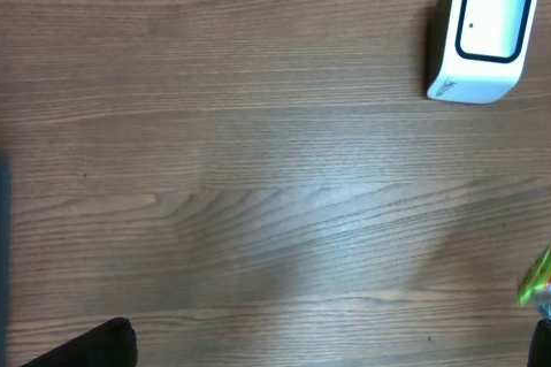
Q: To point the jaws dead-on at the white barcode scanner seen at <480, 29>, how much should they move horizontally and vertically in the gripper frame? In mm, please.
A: right 154, up 70
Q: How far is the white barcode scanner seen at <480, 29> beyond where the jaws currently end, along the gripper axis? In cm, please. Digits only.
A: 34.7
